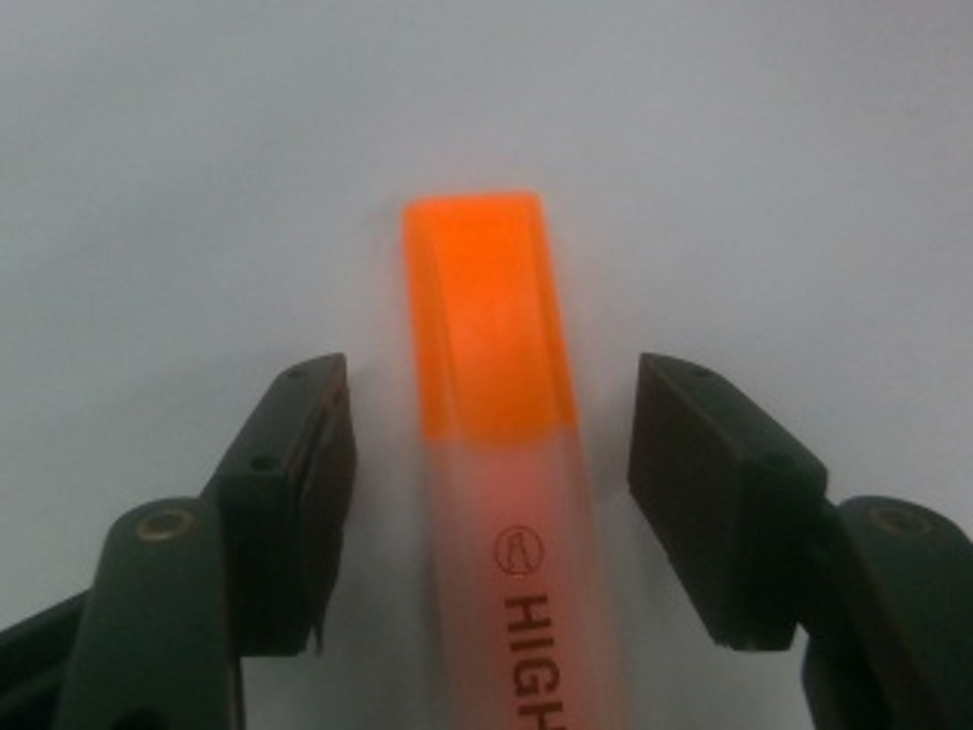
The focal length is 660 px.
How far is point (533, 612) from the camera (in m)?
0.09
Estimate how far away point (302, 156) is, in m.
0.12
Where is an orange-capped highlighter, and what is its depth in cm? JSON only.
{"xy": [521, 585], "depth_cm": 9.3}
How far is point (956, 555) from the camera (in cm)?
6.1
